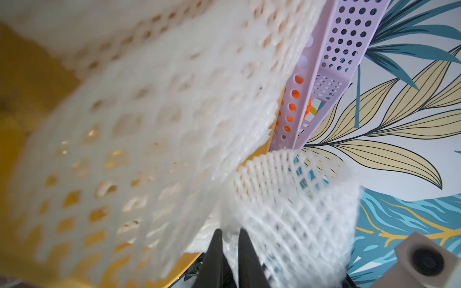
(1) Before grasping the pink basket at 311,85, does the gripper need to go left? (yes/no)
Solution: No.
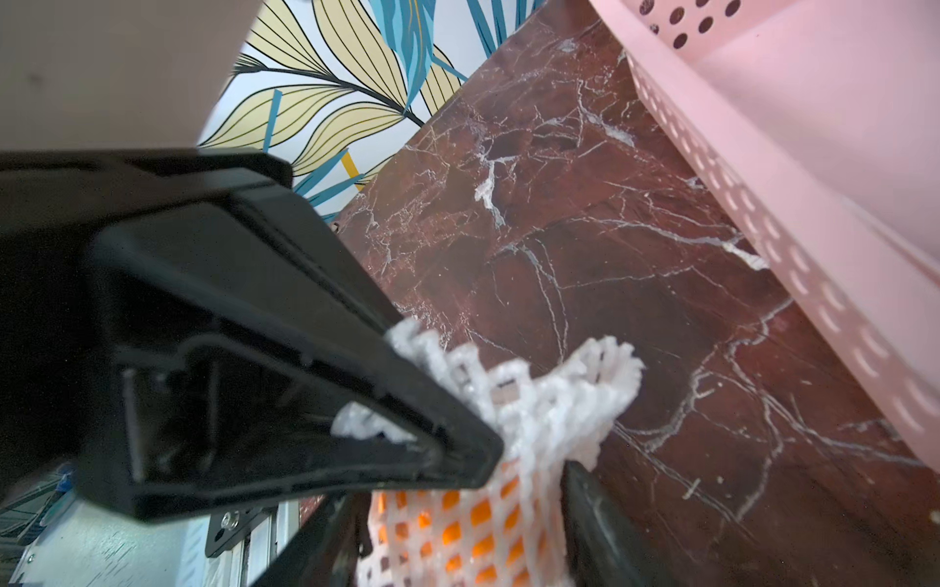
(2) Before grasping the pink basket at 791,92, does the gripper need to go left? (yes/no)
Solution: No.
